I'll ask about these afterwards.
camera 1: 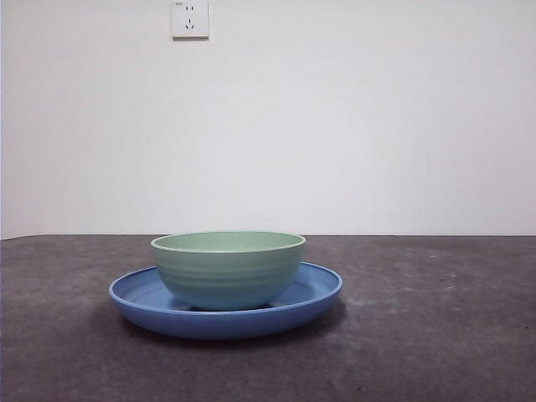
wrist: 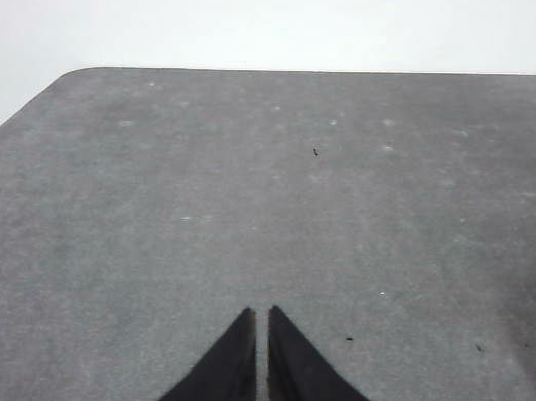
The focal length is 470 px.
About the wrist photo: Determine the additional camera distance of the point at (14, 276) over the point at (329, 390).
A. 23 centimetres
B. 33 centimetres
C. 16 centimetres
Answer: A.
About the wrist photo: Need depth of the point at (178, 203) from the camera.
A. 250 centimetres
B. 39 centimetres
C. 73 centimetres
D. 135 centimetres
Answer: B.
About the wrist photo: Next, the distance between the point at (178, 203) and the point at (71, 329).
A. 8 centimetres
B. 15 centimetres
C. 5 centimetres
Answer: B.
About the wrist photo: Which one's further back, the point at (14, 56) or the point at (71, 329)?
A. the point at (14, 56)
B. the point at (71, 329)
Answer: A.
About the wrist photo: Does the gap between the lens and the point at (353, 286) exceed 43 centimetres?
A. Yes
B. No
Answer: B.
